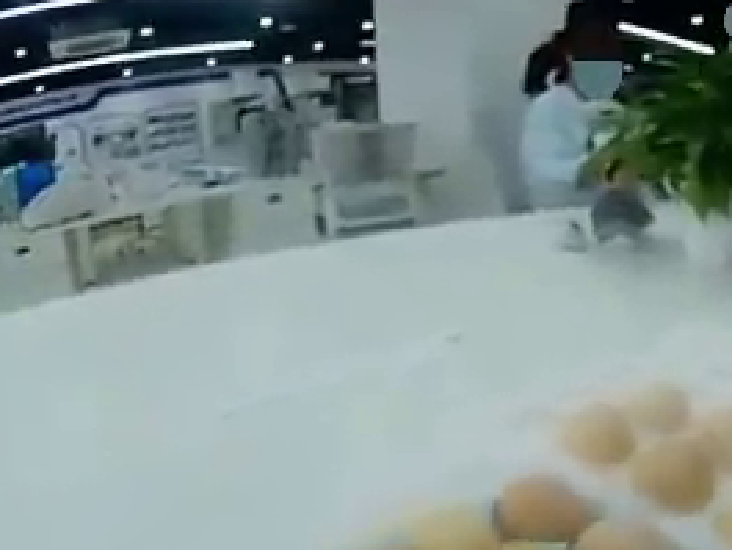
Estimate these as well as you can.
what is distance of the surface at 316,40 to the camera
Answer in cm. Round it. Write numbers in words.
five hundred fifty-two centimetres
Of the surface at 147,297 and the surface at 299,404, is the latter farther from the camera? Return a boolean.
false
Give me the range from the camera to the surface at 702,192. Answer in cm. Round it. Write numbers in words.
seventy centimetres
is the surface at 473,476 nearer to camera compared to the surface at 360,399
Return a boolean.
true
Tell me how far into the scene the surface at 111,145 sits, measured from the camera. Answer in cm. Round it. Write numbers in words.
five hundred sixty-one centimetres
